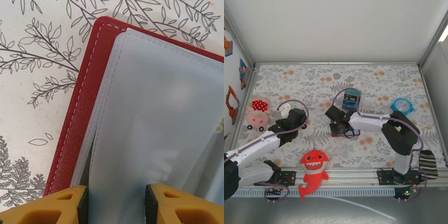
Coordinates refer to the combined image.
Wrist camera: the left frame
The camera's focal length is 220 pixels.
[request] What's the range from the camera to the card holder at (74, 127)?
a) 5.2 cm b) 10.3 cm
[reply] b)
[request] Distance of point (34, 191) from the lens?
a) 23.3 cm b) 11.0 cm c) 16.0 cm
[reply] b)
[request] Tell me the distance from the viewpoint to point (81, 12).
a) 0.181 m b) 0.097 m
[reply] b)
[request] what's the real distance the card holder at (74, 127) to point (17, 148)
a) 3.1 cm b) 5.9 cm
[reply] a)
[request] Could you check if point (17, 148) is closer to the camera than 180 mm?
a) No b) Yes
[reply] b)
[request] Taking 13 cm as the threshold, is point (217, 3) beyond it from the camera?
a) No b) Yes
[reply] a)
